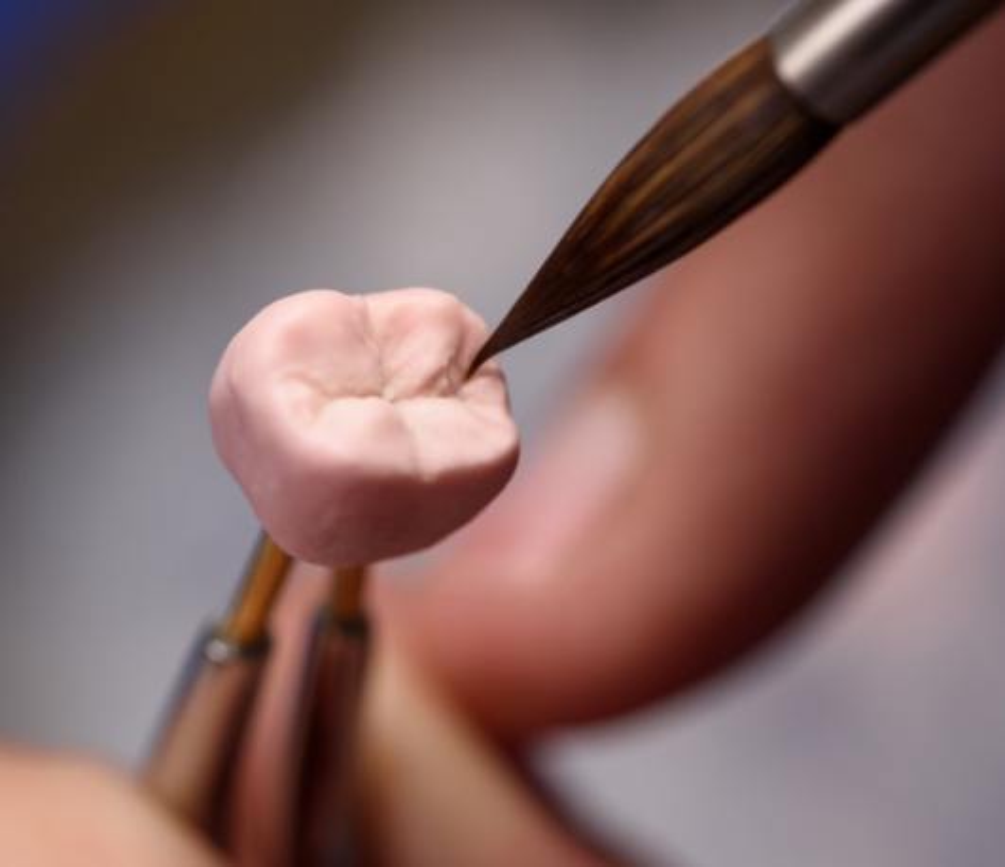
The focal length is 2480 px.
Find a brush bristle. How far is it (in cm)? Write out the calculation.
Pixel: (672, 192)
Edge pixels: (476, 366), (786, 93)
Size in the image = sqrt((786 - 476)**2 + (366 - 93)**2) = 413 px
True size ~ 1.5 cm
Depth = focal length * true size / size in the image = 2480 * 1.5 / 413 = 9.0 cm
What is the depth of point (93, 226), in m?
0.122
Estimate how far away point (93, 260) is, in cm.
12.9
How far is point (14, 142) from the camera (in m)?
0.120
